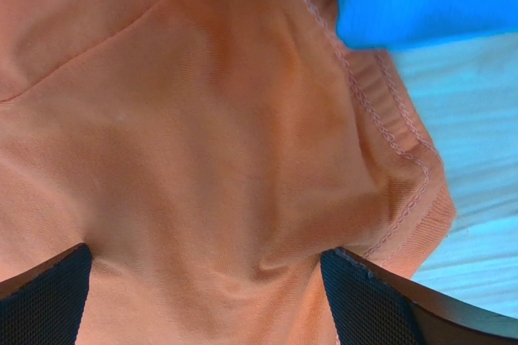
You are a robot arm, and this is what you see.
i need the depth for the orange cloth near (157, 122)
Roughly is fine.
12 centimeters
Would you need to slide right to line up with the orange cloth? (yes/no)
No
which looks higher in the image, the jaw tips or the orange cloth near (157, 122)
The orange cloth near (157, 122)
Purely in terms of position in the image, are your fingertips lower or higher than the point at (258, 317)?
Higher
